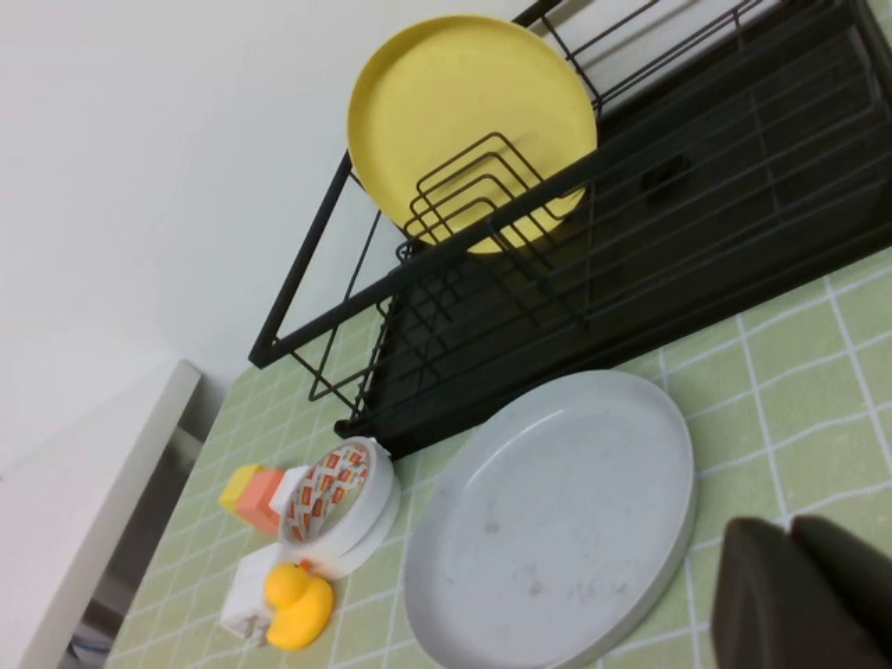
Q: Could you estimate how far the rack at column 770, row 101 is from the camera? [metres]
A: Roughly 0.564 metres.
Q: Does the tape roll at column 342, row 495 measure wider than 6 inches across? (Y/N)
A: N.
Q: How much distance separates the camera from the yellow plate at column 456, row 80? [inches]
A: Roughly 24.5 inches.
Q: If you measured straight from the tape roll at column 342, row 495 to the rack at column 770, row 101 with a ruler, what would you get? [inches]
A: Roughly 15.6 inches.
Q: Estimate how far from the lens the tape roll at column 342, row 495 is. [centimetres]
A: Roughly 60.5 centimetres.
